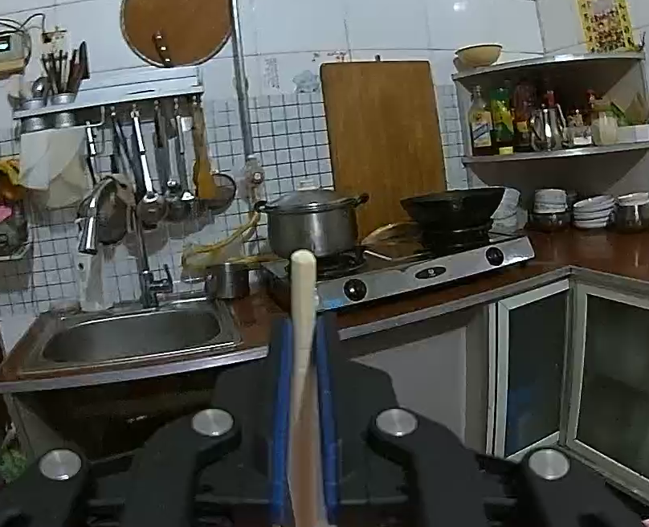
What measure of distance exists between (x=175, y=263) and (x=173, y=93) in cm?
51.5

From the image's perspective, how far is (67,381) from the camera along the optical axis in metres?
0.912

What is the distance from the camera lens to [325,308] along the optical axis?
1.117m

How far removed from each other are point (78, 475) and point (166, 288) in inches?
54.85

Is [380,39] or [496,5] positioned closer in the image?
[380,39]

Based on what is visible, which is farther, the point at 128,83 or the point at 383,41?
the point at 383,41

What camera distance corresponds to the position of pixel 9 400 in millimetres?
887

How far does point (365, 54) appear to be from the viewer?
1.616 metres

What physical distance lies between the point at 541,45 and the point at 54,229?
2.055 metres

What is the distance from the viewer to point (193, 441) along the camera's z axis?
7.6cm

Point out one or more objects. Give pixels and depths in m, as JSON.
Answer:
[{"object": "upright chopstick", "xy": [305, 473], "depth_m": 0.122}, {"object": "yellow wall poster", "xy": [605, 14], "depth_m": 1.503}]

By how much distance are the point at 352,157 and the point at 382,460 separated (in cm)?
160.4

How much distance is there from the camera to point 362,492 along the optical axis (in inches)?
2.84

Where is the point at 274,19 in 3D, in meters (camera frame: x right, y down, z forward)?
(-0.162, -0.803, 1.492)

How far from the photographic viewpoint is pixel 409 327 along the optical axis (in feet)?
4.023

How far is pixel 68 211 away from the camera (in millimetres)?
1384

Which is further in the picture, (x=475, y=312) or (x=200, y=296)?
(x=200, y=296)

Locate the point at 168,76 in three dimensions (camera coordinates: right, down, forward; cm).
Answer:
(-47.5, -56.1, 137.4)
